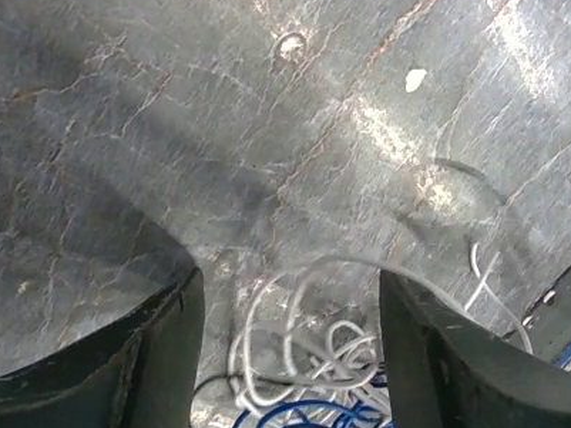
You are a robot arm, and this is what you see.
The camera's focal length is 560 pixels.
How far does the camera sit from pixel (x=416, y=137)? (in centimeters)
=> 16.5 centimeters
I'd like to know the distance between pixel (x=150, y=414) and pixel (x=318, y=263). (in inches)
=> 3.4 inches
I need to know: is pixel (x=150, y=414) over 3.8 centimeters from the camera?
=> yes
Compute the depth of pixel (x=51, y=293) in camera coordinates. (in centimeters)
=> 13.4 centimeters
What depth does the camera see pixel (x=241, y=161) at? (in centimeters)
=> 14.0 centimeters
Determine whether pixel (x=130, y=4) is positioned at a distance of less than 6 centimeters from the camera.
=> no
